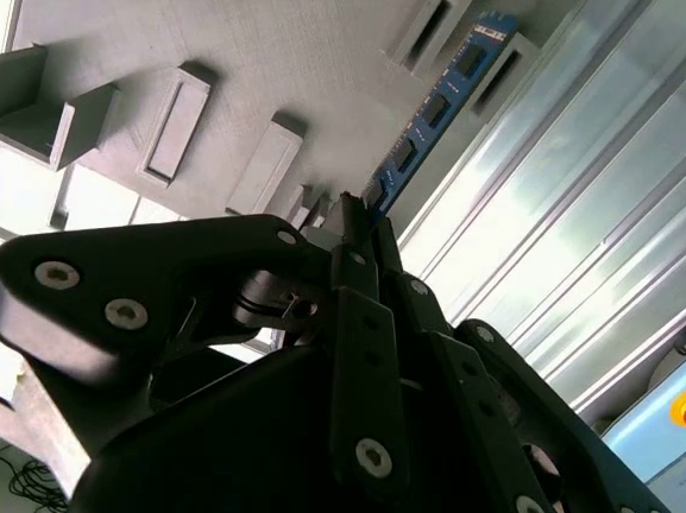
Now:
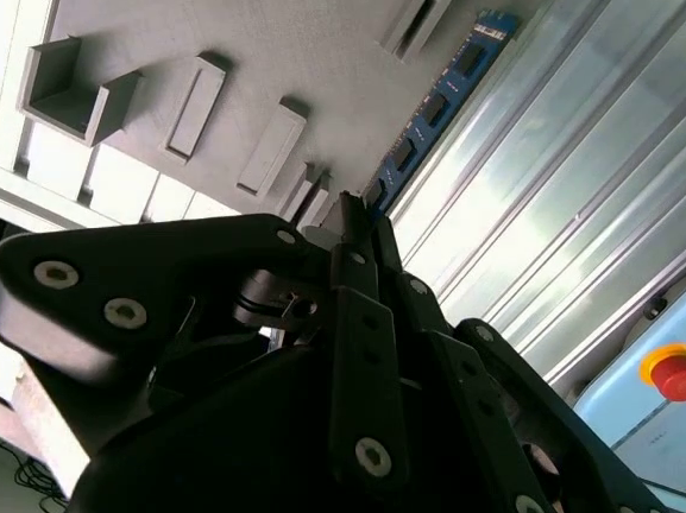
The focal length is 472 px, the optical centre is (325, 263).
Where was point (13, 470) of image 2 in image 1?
[7, 480]
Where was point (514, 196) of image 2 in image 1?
[537, 217]
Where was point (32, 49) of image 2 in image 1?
out of view
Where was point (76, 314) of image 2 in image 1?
on the gripper
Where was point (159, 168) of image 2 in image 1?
[139, 190]
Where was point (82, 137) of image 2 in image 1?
[46, 160]
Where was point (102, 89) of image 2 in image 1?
[67, 106]
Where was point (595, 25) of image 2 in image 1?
[630, 31]
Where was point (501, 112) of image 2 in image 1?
[523, 126]
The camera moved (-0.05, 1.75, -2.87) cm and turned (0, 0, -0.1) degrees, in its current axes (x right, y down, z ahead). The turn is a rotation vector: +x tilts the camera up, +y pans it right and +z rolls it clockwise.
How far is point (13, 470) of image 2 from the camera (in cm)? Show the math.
Match in image 1: (7, 480)
Lens distortion: small
With the camera's turn undone = (7, 480) rotated by (0, 0, 0.1) degrees = (7, 479)
Parallax in y = 479 − 470 = 9 px, too small to triangulate
Depth ≈ 160.8 cm
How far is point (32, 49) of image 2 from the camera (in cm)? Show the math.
Match in image 1: out of view, so can't triangulate
Depth ≈ 20.9 cm
